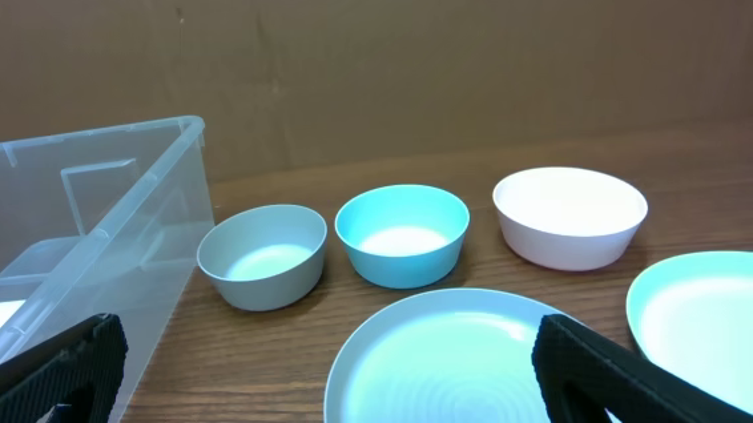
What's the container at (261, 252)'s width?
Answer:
11.4 cm.
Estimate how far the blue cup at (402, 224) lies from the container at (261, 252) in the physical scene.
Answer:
14.7 cm.
